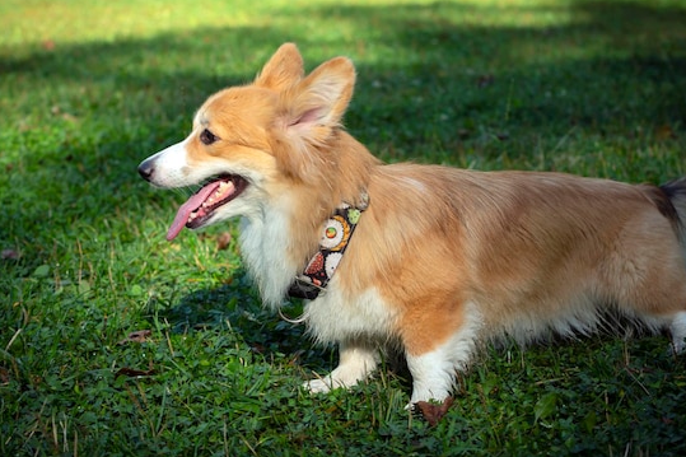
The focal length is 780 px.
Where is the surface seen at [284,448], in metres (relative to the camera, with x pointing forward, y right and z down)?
(3.04, -0.23, 0.85)

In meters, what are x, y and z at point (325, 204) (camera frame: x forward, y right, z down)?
(3.23, -0.07, -0.10)

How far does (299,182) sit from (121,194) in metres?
2.82

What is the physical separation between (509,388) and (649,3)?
1267 centimetres

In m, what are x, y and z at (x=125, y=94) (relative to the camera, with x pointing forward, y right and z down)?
(8.42, -2.37, -1.45)

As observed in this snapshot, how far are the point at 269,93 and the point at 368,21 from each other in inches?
401

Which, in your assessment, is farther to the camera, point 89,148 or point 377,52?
point 377,52

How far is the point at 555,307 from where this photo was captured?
3656 mm

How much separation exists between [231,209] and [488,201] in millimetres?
1156

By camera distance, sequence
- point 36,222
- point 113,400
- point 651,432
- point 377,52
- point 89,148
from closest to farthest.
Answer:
point 651,432
point 113,400
point 36,222
point 89,148
point 377,52

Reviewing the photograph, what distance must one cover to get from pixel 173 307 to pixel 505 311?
5.81ft

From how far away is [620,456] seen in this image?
106 inches

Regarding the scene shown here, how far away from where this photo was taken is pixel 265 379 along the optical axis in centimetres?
346

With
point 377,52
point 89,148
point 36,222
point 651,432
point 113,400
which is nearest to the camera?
point 651,432

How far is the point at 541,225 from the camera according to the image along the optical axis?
356 centimetres

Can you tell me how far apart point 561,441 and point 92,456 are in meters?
1.72

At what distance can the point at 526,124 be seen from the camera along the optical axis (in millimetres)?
6976

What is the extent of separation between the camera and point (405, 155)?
6235 mm

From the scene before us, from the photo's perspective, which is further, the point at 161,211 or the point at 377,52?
the point at 377,52

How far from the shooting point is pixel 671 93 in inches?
296

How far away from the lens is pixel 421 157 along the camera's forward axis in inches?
243

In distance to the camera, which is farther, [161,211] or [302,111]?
[161,211]

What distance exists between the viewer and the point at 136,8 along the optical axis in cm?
1555
